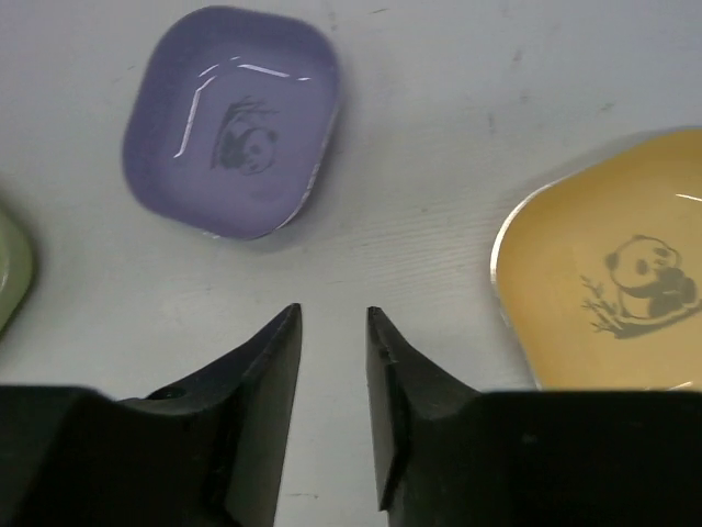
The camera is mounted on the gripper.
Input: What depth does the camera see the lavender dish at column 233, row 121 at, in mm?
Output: Approximately 307 millimetres.
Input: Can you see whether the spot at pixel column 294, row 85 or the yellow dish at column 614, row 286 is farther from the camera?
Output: The spot at pixel column 294, row 85 is farther.
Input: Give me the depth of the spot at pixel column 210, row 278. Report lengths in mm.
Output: It's 305 millimetres away.
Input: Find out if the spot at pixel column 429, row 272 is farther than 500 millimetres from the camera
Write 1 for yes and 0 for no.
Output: 0
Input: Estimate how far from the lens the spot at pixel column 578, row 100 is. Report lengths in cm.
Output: That's 24.8 centimetres.
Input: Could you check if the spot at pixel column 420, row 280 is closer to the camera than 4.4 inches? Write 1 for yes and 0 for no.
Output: 0
